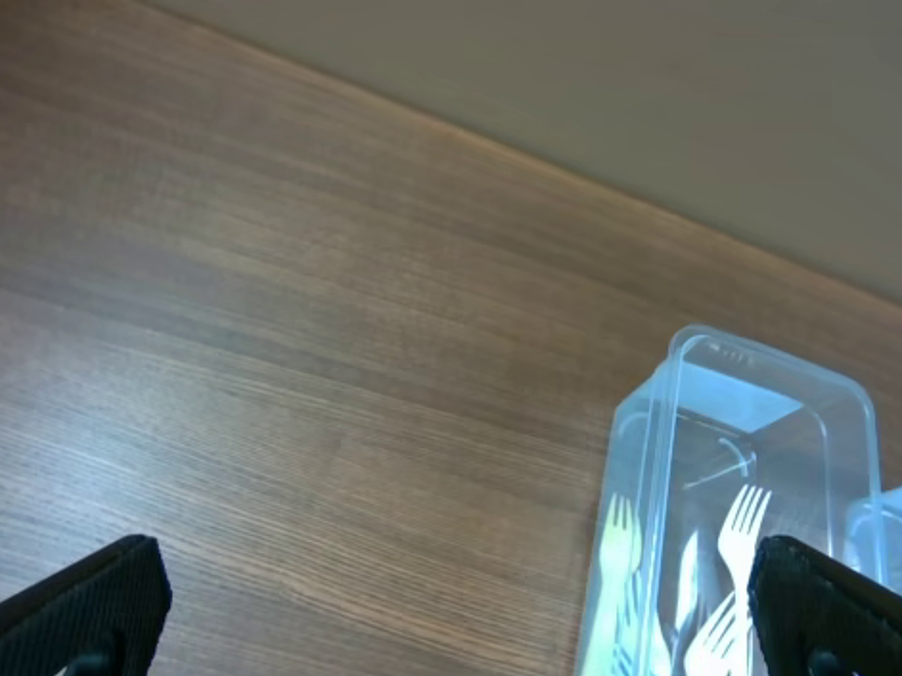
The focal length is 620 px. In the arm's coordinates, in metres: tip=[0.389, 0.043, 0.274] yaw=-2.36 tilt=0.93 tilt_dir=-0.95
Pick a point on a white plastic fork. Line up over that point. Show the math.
White plastic fork: at (742, 525)
Going straight down, the gripper lands at: (351, 624)
Error right in the picture ≈ 0.259 m
Error up in the picture ≈ 0.066 m
Picture right, in the arm's axes = (cos(yaw), sin(yaw)) = (cos(-2.36), sin(-2.36)) = (-0.710, -0.704)
Picture up, in the arm's axes = (-sin(yaw), cos(yaw)) = (0.704, -0.710)
Move = error right × picture right + error up × picture up = 0.259 × (-0.710, -0.704) + 0.066 × (0.704, -0.710) = (-0.137, -0.229) m
Goal = tip + move = (0.389, 0.043) + (-0.137, -0.229) = (0.252, -0.186) m
Distance to move = √((-0.137)² + (-0.229)²) = 0.267 m
Lined up to begin with (within 0.02 m)? 0.267 ≥ 0.02, so no
